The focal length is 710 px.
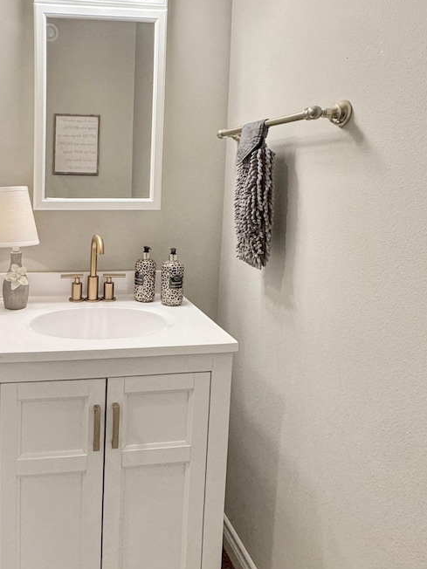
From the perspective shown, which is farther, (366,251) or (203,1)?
(203,1)

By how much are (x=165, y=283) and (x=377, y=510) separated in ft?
3.70

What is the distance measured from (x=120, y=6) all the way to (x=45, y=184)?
0.61 m

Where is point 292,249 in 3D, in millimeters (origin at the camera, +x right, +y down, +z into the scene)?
(208, -92, 1869)

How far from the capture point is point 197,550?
6.26 feet

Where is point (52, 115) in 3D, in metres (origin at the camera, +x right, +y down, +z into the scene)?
(-0.51, -0.53, 2.30)

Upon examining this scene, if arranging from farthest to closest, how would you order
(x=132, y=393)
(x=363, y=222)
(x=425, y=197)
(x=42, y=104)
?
(x=42, y=104) → (x=132, y=393) → (x=363, y=222) → (x=425, y=197)

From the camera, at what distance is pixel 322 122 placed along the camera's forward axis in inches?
65.5

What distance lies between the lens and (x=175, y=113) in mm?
2424

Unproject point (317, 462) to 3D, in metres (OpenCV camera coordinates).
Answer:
(0.25, 0.43, 1.71)

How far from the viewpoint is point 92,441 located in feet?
5.82

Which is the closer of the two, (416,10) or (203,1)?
(416,10)

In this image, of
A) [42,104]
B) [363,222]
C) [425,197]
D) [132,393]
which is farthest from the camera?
[42,104]

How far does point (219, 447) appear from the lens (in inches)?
74.1

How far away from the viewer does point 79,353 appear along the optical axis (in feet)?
5.63

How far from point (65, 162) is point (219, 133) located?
521 millimetres

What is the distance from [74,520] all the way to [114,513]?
0.10m

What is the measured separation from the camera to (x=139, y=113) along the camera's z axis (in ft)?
7.75

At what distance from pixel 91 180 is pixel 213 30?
0.64m

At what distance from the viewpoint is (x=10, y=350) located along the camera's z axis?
1.70 meters

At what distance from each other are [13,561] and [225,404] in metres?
0.66

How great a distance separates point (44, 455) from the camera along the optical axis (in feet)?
5.76

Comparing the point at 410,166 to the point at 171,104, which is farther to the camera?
the point at 171,104
